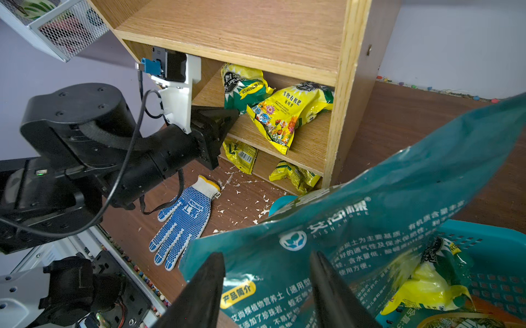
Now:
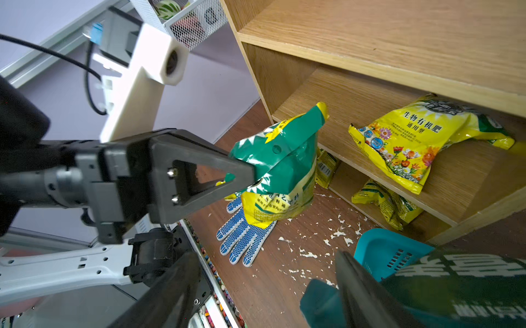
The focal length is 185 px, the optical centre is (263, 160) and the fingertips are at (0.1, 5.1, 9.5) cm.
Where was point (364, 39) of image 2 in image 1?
[214, 31]
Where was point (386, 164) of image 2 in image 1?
[267, 134]
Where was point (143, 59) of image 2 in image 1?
out of view
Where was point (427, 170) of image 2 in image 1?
[291, 135]
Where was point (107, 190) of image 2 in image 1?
out of view
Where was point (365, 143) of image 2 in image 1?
[255, 119]
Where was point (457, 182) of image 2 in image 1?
[323, 143]
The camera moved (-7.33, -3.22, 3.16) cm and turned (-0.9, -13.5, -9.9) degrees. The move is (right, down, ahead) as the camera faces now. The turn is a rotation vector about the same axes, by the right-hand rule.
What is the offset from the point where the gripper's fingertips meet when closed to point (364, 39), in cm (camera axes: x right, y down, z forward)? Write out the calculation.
Match in image 1: (214, 31)
Lens distortion: small
Without the rotation = (214, 31) rotated by (0.9, 13.5, 9.9) degrees = (281, 27)
Parallax in x = 281 − 364 = -83 px
Pixels from centre = 281 − 263 = 18 px
Depth = (focal length × move right − pixels from centre × move ahead) ÷ parallax = (185 × (-7.33) − 18 × 3.16) ÷ (-83) = (-1356.05 − 56.88) ÷ (-83) = -1412.93 ÷ (-83) = 17.0 cm
Right of the camera ≈ 9.2 cm
Down from the camera ≈ -10.4 cm
Offset = (right, down, depth) − fingertips = (9.2, -10.4, 17.0) − (0.1, 5.1, 9.5) = (9.1, -15.5, 7.5) cm
Between the fingers? no
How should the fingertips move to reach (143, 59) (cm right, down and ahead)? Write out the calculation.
Match in image 1: out of view, so can't triangulate
Depth ≈ 12.2 cm
Right of the camera ≈ -8.0 cm
Down from the camera ≈ -6.3 cm
Offset = (right, down, depth) − fingertips = (-8.0, -6.3, 12.2) − (0.1, 5.1, 9.5) = (-8.1, -11.4, 2.7) cm
Between the fingers? no
